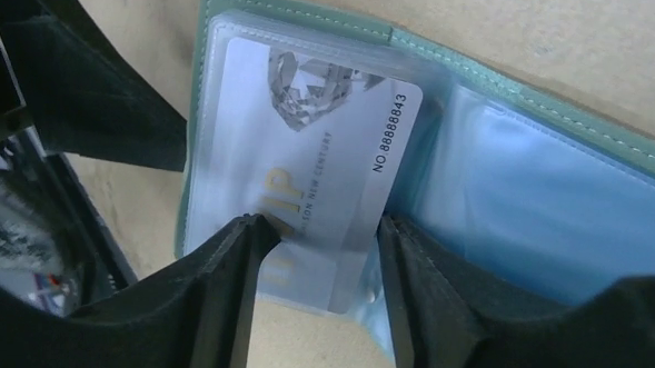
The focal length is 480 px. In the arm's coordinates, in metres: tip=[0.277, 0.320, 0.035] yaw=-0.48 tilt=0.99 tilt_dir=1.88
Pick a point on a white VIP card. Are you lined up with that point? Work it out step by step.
White VIP card: pixel (306, 118)
Going straight down, the gripper lands at: (321, 233)
Error right in the picture ~ 0.002 m
Error up in the picture ~ 0.036 m
Picture right, in the arm's axes = (cos(yaw), sin(yaw)) = (cos(-0.48), sin(-0.48)) = (0.887, -0.462)
Picture up, in the arm's axes = (-sin(yaw), cos(yaw)) = (0.462, 0.887)
Move = error right * picture right + error up * picture up = 0.002 * (0.887, -0.462) + 0.036 * (0.462, 0.887) = (0.018, 0.031) m
Goal = tip + move = (0.277, 0.320) + (0.018, 0.031) = (0.295, 0.351) m
Distance to move = sqrt(0.018**2 + 0.031**2) = 0.036 m
Lined up (within 0.02 m)? 0.036 >= 0.02, so no
